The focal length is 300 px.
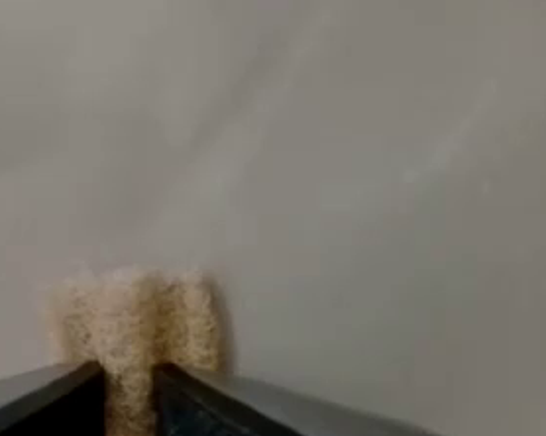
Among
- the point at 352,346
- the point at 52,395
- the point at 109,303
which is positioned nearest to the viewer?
the point at 52,395

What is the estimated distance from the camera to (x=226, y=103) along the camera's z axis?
0.347ft

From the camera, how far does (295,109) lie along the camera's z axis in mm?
104

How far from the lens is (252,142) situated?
0.350 ft

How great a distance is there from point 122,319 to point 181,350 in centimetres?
2.7

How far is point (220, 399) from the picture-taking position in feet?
0.260

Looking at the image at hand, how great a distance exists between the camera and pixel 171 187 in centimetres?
10.9

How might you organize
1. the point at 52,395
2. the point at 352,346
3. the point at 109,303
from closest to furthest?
1. the point at 52,395
2. the point at 109,303
3. the point at 352,346

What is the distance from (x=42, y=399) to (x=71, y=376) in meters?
0.023

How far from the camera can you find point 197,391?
85mm

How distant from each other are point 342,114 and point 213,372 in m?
0.103

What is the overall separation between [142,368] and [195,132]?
92 mm

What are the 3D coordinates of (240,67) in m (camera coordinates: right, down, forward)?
(-0.009, -0.054, 0.104)

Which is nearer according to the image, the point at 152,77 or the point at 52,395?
the point at 52,395

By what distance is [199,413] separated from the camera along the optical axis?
77mm

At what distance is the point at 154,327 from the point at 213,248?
38 mm

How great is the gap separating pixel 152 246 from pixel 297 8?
0.104 m

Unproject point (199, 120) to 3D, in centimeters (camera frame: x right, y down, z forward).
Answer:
(-2.5, -3.6, 10.6)

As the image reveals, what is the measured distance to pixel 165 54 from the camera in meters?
0.102

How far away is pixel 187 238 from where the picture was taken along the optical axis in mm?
108

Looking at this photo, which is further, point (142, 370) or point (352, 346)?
point (352, 346)

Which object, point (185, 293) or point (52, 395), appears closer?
point (52, 395)

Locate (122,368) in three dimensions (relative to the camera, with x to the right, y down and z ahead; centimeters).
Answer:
(-5.2, 5.8, 9.5)
